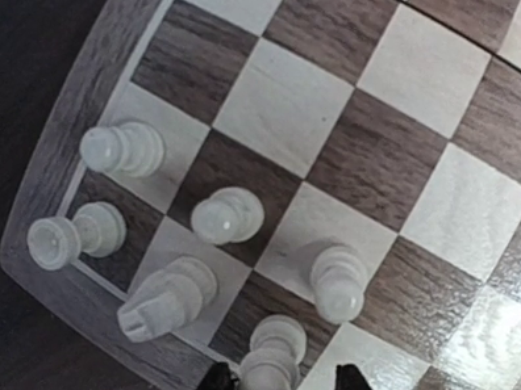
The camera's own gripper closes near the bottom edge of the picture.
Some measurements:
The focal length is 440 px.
Measured against the claw, the board located at column 426, row 89 lies right.
Ignoring sideways offset, the board located at column 426, row 89 is ahead of the fingertips along the approach axis by 2.1 inches.
